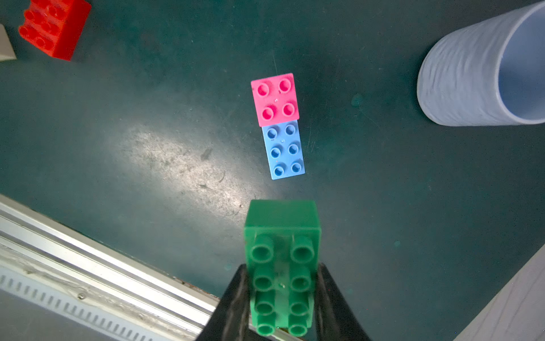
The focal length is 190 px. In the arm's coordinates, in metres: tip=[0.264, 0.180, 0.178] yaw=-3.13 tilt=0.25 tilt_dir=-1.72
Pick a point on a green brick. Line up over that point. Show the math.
Green brick: at (282, 231)
Spot straight below the gripper: (275, 277)
Error right in the image ~ 0.002 m
Error up in the image ~ 0.029 m
Image right, in the arm's axes = (cos(yaw), sin(yaw)) = (cos(-3.13), sin(-3.13)) = (-1.000, -0.012)
Image up, in the arm's axes = (-sin(yaw), cos(yaw)) = (0.012, -1.000)
Move = error right * image right + error up * image up = 0.002 * (-1.000, -0.012) + 0.029 * (0.012, -1.000) = (-0.002, -0.029) m
New position = tip + move = (0.264, 0.180) + (-0.002, -0.029) = (0.262, 0.151) m
Distance to move = sqrt((-0.002)**2 + (-0.029)**2) = 0.029 m
Lined up already (within 0.02 m)? 0.029 >= 0.02, so no
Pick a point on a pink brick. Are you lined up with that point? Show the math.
Pink brick: at (273, 90)
Spot straight below the gripper: (275, 277)
Error right in the image ~ 0.000 m
Error up in the image ~ 0.093 m
Image right, in the arm's axes = (cos(yaw), sin(yaw)) = (cos(-3.13), sin(-3.13)) = (-1.000, -0.012)
Image up, in the arm's axes = (-sin(yaw), cos(yaw)) = (0.012, -1.000)
Move = error right * image right + error up * image up = 0.000 * (-1.000, -0.012) + 0.093 * (0.012, -1.000) = (0.001, -0.093) m
New position = tip + move = (0.264, 0.180) + (0.001, -0.093) = (0.265, 0.087) m
Distance to move = sqrt(0.001**2 + (-0.093)**2) = 0.093 m
Lined up (within 0.02 m)? 0.093 >= 0.02, so no
